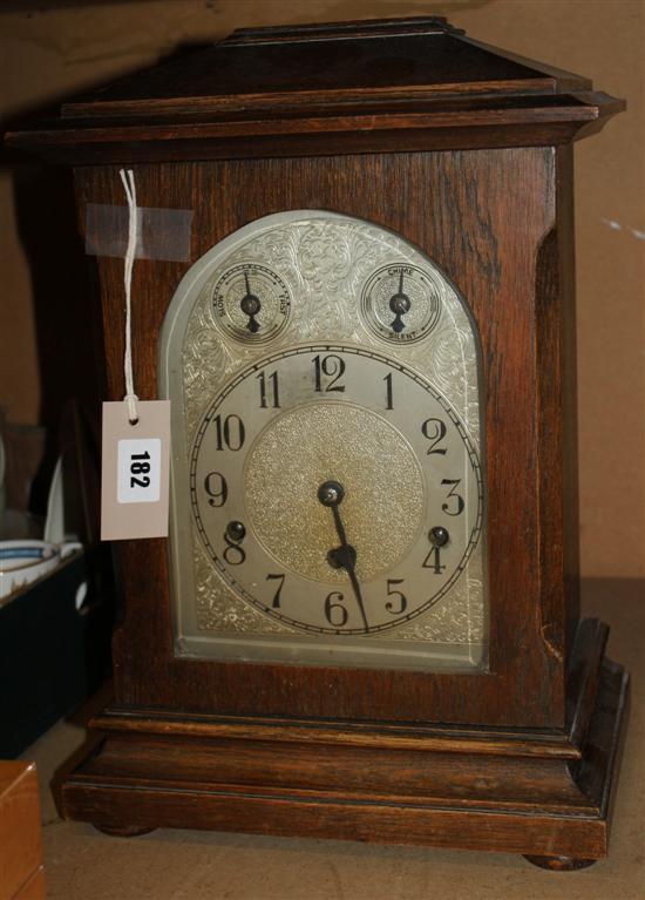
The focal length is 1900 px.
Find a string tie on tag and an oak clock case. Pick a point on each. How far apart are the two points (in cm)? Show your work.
String tie on tag: pixel (128, 291), depth ≈ 93.4 cm
Oak clock case: pixel (396, 527), depth ≈ 94.0 cm
Gap across the image ≈ 17.6 cm
Depth gap = 94.0 - 93.4 = 0.6 cm
Distance = √(gap across the image² + depth gap²) = √(17.6² + 0.6²) = 17.6 cm
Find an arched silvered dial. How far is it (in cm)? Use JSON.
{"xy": [324, 451], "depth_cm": 94.0}
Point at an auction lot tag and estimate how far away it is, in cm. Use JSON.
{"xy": [135, 471], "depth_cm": 94.9}
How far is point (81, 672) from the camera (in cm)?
112.6
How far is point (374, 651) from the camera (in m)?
0.952
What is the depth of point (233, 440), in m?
0.950
